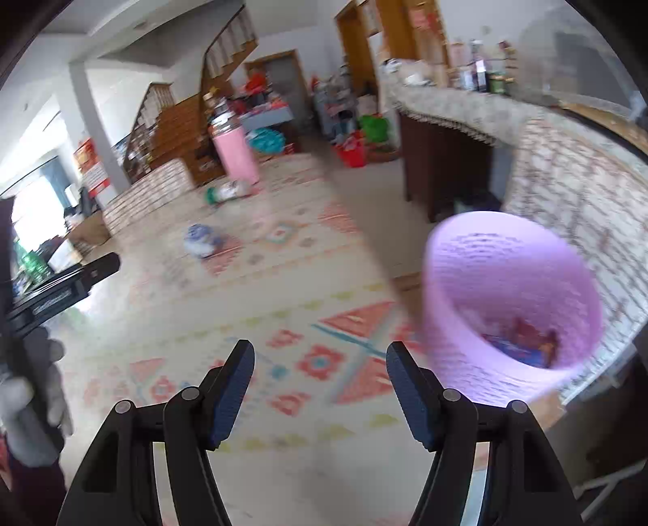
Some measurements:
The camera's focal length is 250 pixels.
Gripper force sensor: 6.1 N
[request] The spot at (x=227, y=104) or the bin at pixel (x=510, y=299), which one's closer?
[reply] The bin at pixel (x=510, y=299)
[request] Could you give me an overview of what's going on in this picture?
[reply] A black two-fingered gripper is held over a table with a colorful geometric patterned cover inside a home. A few small items sit on the table, and a light purple basket with some things inside it is off to the right. In the background there is a wooden staircase, a cluttered counter and various household items.
[request] What is the distance between the camera and the spot at (x=136, y=209) (centimetres)?
[reply] Approx. 72.1 cm
[request] Could you work out the distance between the spot at (x=345, y=294) and the bin at pixel (x=510, y=299) (centimetres)?
[reply] Approx. 25.8 cm
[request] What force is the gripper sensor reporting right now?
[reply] The gripper force sensor is reporting 6.1 N.
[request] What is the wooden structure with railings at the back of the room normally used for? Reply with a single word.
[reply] Climbing
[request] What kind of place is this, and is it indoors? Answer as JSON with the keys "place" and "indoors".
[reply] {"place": "home", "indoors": true}
